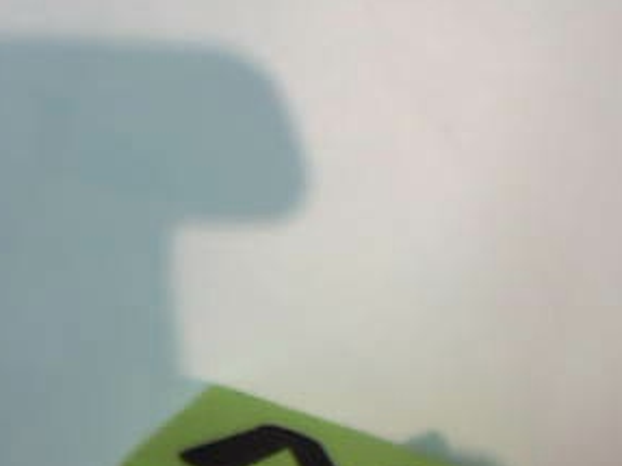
1. Depth of the spot at (601, 445) from the viewer?
a: 9 centimeters
b: 23 centimeters
c: 15 centimeters
c
2. Quick one: depth of the spot at (7, 204)?
a: 28 centimeters
b: 56 centimeters
c: 14 centimeters
d: 7 centimeters
c
3. Camera-to-spot at (98, 382) range?
a: 2 centimeters
b: 14 centimeters
c: 8 centimeters
d: 4 centimeters
b
4. More than 6.9 centimeters between the camera and the spot at (445, 285)?
a: No
b: Yes
b
5. how far away is the spot at (115, 311) from the camera in this shot
a: 14 centimeters
b: 30 centimeters
a
